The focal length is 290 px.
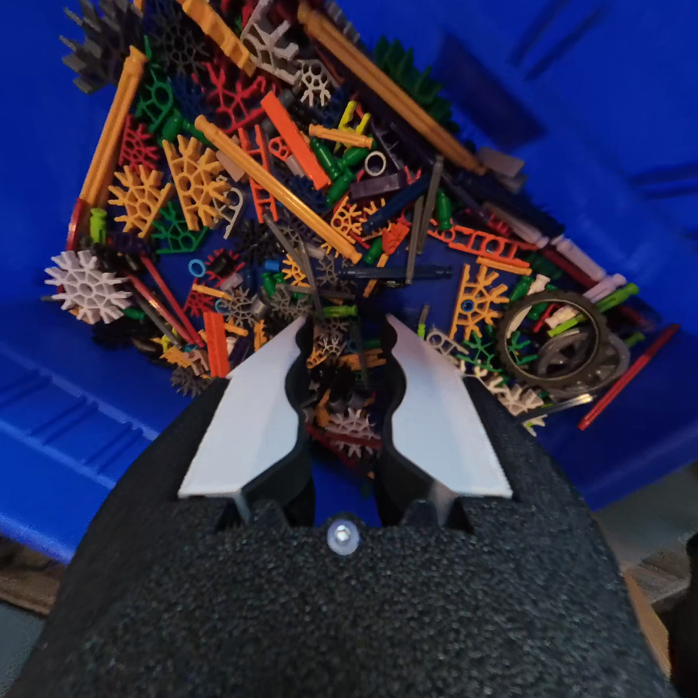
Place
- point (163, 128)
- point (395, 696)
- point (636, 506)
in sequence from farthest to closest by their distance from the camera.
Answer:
1. point (636, 506)
2. point (163, 128)
3. point (395, 696)

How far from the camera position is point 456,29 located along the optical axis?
77mm

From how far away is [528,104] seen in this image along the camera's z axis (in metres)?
0.083

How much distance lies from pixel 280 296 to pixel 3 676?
14.96 inches

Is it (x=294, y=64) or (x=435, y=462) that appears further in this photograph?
(x=294, y=64)

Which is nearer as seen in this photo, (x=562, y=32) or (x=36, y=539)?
(x=562, y=32)

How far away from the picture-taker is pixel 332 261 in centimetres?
14.5

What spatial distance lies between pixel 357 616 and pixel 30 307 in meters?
0.210

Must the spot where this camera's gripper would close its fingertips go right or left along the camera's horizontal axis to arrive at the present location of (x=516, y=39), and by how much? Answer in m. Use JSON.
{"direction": "right", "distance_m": 0.039}

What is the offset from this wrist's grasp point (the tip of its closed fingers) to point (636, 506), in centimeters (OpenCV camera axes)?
(19.0, 12.0, 4.2)

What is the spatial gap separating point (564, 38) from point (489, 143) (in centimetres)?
5.1

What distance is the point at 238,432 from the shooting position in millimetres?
75

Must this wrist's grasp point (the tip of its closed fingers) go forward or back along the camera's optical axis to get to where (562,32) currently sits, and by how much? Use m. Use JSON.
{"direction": "back", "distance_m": 0.091}

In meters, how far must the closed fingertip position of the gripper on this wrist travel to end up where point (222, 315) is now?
0.069

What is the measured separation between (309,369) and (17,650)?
14.22 inches

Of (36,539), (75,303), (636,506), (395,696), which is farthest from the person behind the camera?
(636,506)

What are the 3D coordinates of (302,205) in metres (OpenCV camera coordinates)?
(-0.020, -0.063, 0.129)

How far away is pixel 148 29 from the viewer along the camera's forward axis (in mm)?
114

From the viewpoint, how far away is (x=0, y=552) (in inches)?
68.46

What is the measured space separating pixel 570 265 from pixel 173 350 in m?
0.209

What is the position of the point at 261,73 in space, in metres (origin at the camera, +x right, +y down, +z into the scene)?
(-0.035, -0.111, 0.118)

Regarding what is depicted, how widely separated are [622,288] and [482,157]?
0.084 m

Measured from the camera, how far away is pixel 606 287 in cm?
12.8

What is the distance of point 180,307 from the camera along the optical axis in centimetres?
17.1

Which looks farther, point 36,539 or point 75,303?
point 75,303

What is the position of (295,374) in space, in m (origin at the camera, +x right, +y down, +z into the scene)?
(-0.018, 0.009, 0.100)

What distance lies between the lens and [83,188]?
0.445ft
